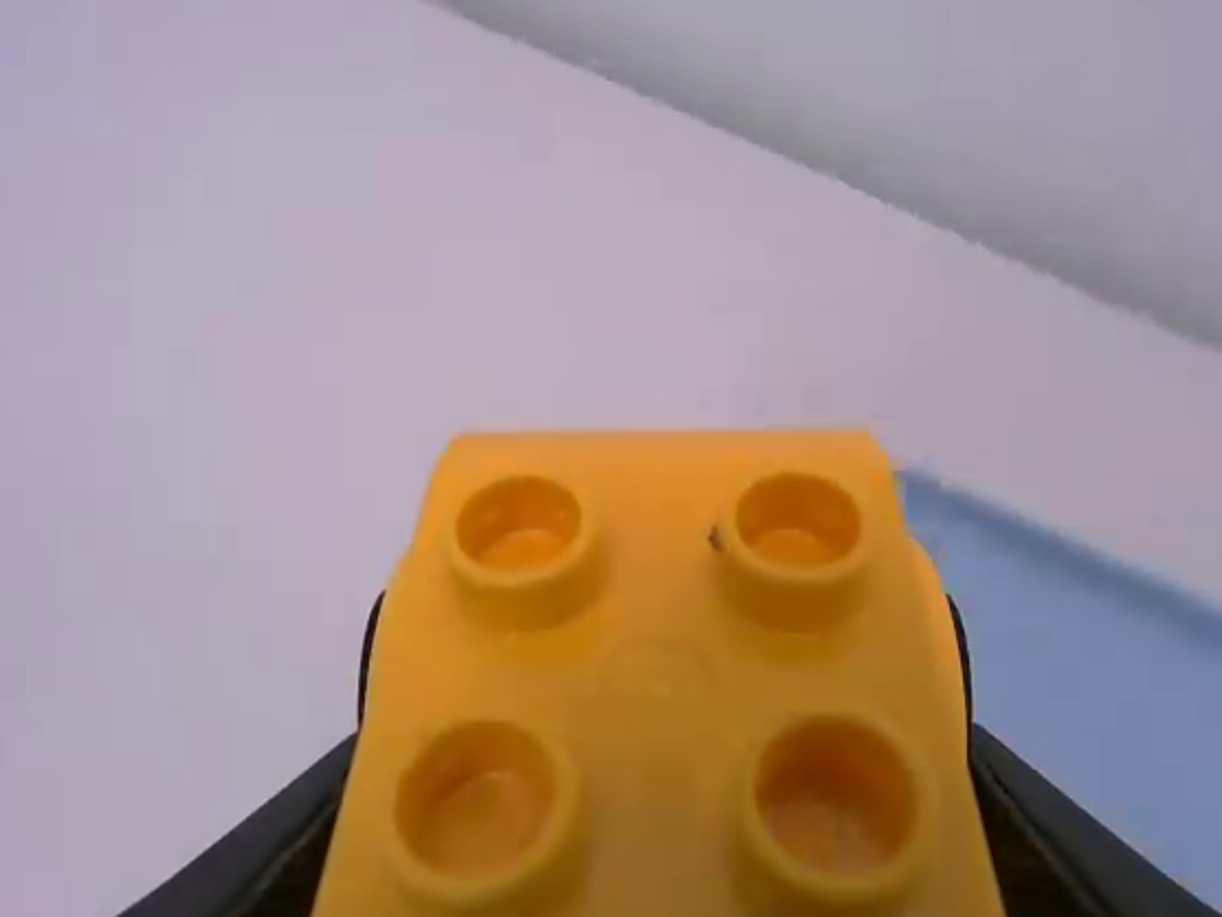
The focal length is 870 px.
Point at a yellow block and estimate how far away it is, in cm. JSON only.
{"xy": [662, 748], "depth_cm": 6.3}
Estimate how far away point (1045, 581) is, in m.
0.25
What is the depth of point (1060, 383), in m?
0.31
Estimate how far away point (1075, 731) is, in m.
0.23
